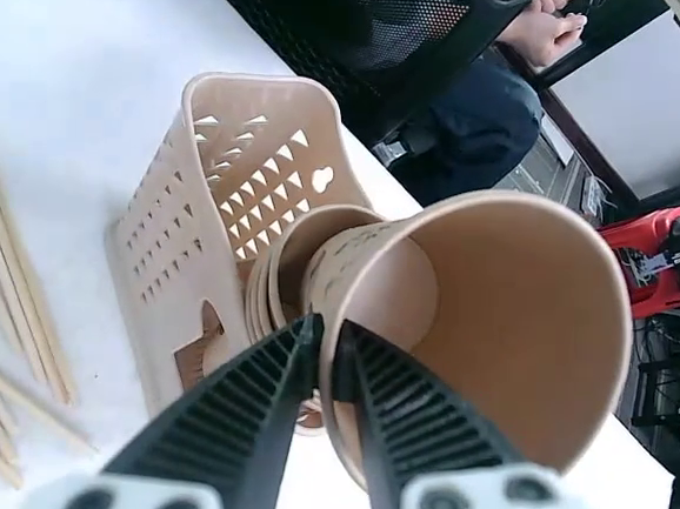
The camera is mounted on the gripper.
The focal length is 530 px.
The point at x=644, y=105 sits 198.5 cm from the camera.
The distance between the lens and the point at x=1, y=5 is 32.9 cm.
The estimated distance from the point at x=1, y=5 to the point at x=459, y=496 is 38.7 cm.
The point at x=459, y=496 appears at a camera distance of 7.5 cm.
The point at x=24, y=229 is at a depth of 30.2 cm.
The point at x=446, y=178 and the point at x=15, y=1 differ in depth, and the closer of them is the point at x=15, y=1.
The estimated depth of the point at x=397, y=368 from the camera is 11.1 cm.
